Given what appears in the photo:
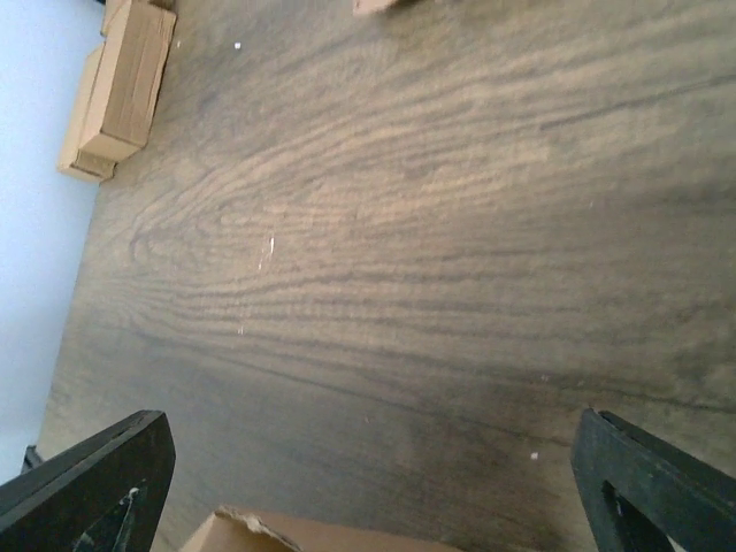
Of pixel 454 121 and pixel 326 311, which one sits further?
pixel 326 311

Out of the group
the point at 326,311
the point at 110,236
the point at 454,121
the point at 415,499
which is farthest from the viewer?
the point at 110,236

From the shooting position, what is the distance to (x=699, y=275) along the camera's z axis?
5.41 inches

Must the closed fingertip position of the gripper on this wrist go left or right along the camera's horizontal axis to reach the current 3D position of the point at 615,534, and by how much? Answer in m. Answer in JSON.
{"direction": "right", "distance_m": 0.043}

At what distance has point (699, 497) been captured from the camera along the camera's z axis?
6.0cm

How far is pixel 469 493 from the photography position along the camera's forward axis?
0.571ft

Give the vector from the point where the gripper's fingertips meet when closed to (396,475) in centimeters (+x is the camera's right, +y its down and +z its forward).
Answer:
(1.2, 5.5, 10.5)

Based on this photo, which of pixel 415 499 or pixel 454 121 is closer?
pixel 415 499

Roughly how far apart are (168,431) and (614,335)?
0.14 meters

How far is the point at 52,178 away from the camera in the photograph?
68.4cm

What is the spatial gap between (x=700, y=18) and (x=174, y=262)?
0.40 metres

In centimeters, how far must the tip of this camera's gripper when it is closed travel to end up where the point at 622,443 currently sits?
4.7

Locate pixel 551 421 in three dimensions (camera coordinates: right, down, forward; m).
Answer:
(0.066, 0.052, 0.159)

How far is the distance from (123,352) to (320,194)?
1.032 feet

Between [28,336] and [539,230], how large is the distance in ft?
2.48

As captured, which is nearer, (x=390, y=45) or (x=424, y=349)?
(x=424, y=349)

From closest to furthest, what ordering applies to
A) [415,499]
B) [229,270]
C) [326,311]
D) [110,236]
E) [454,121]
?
[415,499] < [454,121] < [326,311] < [229,270] < [110,236]

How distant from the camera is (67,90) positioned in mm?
701

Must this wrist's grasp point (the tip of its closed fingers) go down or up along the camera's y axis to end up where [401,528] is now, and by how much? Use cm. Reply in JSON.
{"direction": "down", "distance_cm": 7.4}

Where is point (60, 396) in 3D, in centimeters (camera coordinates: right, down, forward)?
(-40.7, 16.0, 59.2)

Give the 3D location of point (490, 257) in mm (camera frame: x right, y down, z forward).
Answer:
(53, -8, 190)

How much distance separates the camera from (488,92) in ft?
0.68

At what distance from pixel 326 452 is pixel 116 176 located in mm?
558

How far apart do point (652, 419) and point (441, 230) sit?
112 millimetres

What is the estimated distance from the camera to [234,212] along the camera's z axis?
0.36 metres

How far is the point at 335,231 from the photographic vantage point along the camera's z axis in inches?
10.40

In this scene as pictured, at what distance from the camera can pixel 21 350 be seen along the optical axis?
2.143 ft
